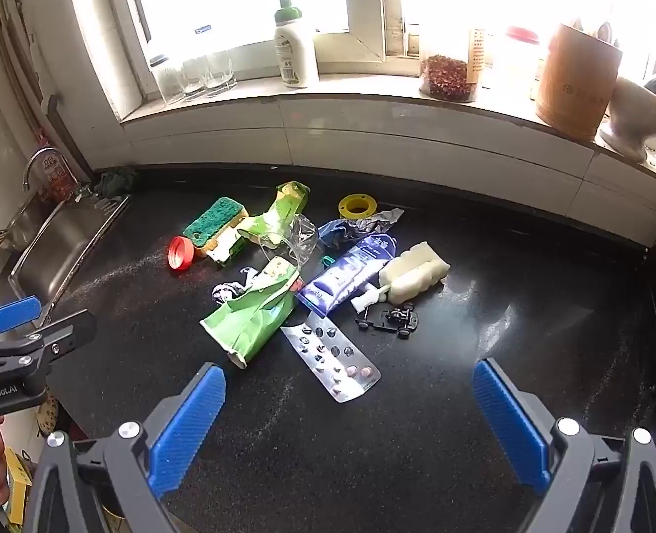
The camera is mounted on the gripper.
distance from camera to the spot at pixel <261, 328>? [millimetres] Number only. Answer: 322
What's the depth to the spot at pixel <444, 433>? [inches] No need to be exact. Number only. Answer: 10
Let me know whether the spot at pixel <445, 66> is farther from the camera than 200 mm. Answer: yep
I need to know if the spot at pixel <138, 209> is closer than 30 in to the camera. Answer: yep
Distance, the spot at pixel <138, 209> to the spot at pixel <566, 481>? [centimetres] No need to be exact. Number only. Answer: 75
